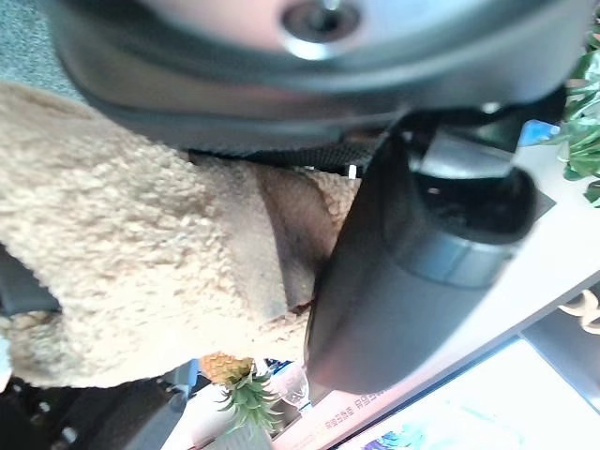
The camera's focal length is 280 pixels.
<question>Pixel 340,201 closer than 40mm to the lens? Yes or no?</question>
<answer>No</answer>
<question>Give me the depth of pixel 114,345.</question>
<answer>Approximately 74mm</answer>
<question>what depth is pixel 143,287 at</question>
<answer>Approximately 69mm</answer>
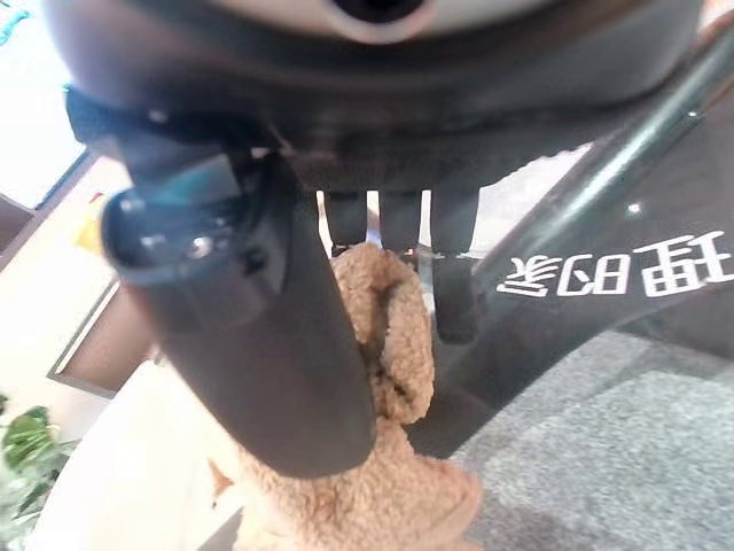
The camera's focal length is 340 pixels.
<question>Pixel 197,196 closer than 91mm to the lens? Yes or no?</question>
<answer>Yes</answer>
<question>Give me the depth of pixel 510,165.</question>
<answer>Approximately 64mm</answer>
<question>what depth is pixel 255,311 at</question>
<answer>Approximately 52mm</answer>
